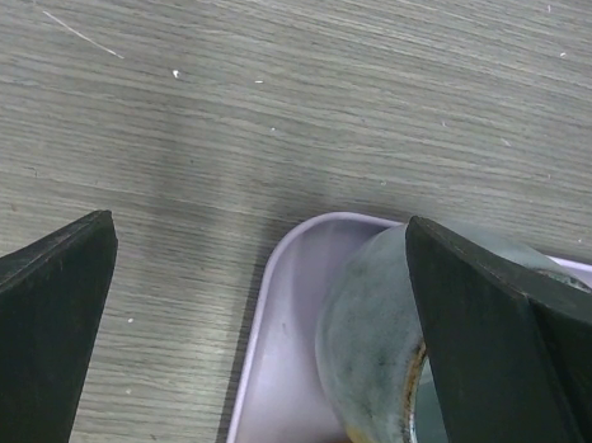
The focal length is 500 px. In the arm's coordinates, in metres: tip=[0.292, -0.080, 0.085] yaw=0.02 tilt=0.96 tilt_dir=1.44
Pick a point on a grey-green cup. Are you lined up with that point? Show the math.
Grey-green cup: pixel (388, 333)
Going straight down, the gripper lands at: (227, 217)
Gap right in the picture ≈ 0.039 m
Gap up in the picture ≈ -0.033 m
Picture right, in the arm's axes = (cos(yaw), sin(yaw)) = (cos(0.02), sin(0.02)) = (1.000, 0.020)
Picture up, in the arm's axes = (-sin(yaw), cos(yaw)) = (-0.020, 1.000)
Move = gap right × picture right + gap up × picture up = 0.039 × (1.000, 0.020) + (-0.033) × (-0.020, 1.000) = (0.040, -0.032) m
New position = tip + move = (0.292, -0.080) + (0.040, -0.032) = (0.332, -0.112) m
Length of the move = √(0.040² + (-0.032)²) = 0.051 m
Lined up (within 0.02 m)? 0.051 ≥ 0.02, so no
